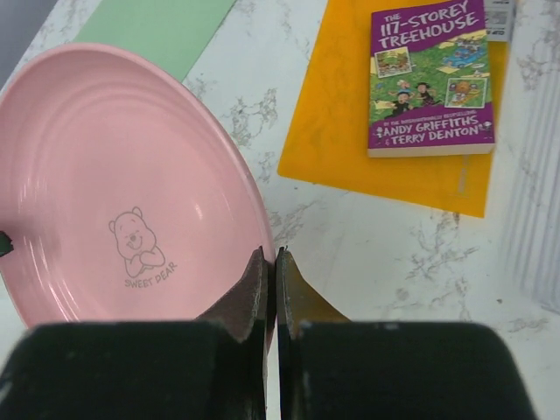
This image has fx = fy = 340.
[request] Would you say the orange mat at (350, 132) sits under 20 centimetres away from the camera? Return a boolean.
[reply] False
[request] need distance the large pink plate at (104, 175) to the orange mat at (350, 132)
Measure in cm. Leave out the unit.
[reply] 31.3
[request] Hey, which is nearer the camera, the purple book at (429, 80) or the large pink plate at (104, 175)?
[reply] large pink plate
[request] From this vantage point, how far off is the point at (451, 140)? Measure in cm. Leave out the unit.
[reply] 36.6
[request] When you look at this photo, can you tell me which of the two, the point at (75, 304) or the point at (458, 21), is positioned farther away from the camera that took it?
[reply] point at (458, 21)
[request] The point at (372, 173) or the point at (17, 386), which one's closer?
[reply] point at (17, 386)
[request] Now find how far the point at (372, 173) is from the purple book at (429, 80). Measure in cm. Leave out the unit.
[reply] 12.6
[request] I want the one farther from the camera, the point at (304, 207) or the point at (48, 77).
[reply] point at (304, 207)
